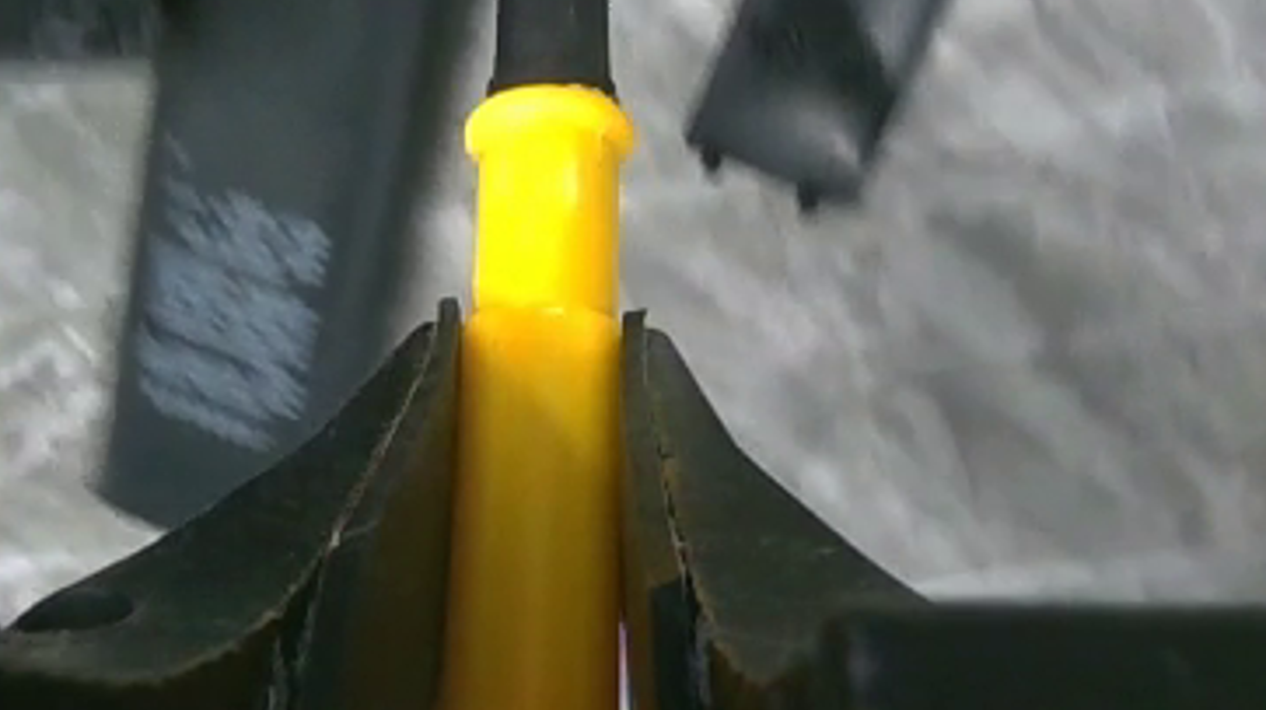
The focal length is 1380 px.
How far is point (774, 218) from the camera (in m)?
0.213
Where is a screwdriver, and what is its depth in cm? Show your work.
Position in the image: (540, 145)
Edge pixels: (469, 313), (616, 316)
Size in the image = sqrt((616 - 469)**2 + (316 - 313)**2) = 147 px
Real size ~ 1.5 cm
Distance from the camera = focal length * real size / size in the image = 1380 * 1.5 / 147 = 14.1 cm
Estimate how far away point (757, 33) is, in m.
0.202
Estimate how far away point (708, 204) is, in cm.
21.5
